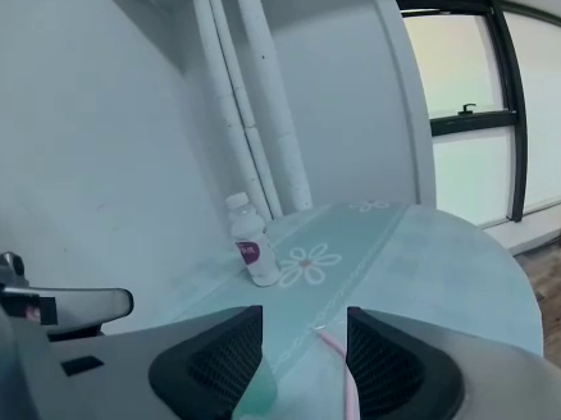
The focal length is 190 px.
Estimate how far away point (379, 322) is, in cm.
7.7
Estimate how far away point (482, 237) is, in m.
0.319
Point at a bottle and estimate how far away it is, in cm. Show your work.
Position in the image: (247, 229)
Edge pixels: (237, 246), (266, 233)
Size in pixels = sqrt((266 - 237)**2 + (246 - 233)**2) = 32 px
Real size ~ 6.2 cm
Depth = focal length * real size / size in pixels = 190 * 6.2 / 32 = 36.8 cm
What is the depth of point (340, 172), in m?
0.913
